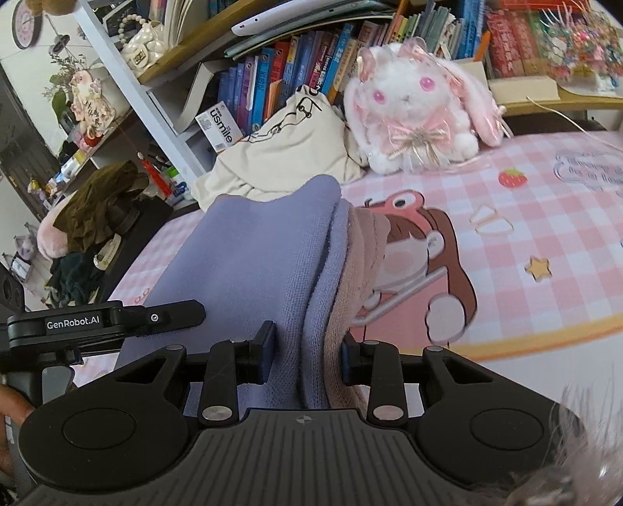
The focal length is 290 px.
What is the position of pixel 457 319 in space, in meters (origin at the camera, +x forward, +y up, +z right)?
(0.197, -0.046, 0.118)

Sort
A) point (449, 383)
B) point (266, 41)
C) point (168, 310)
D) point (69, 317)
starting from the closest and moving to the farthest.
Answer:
point (449, 383)
point (69, 317)
point (168, 310)
point (266, 41)

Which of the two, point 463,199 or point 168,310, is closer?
point 168,310

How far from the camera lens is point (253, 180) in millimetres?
481

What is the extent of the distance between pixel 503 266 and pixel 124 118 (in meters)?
0.801

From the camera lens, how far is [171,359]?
0.255ft

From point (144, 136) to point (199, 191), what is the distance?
0.568 m

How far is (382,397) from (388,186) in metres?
0.338

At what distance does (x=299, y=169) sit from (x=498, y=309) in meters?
0.351

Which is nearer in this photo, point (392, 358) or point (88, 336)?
point (392, 358)

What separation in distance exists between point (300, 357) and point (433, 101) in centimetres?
31.3

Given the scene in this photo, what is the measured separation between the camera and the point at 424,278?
23.8 centimetres

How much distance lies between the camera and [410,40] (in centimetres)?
26.4

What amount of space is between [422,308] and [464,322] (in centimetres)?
3.8

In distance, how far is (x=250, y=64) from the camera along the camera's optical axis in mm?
441

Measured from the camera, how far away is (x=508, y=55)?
0.277m

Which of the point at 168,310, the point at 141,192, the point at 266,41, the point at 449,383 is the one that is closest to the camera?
the point at 449,383

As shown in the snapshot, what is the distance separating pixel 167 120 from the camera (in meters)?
0.518

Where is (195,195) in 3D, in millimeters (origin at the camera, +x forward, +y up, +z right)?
(555, 132, -218)

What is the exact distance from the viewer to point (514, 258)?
0.666ft

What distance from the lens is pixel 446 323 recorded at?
0.656ft

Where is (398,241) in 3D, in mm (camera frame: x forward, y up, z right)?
(285, 19, 97)

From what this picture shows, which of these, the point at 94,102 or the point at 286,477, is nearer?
the point at 286,477
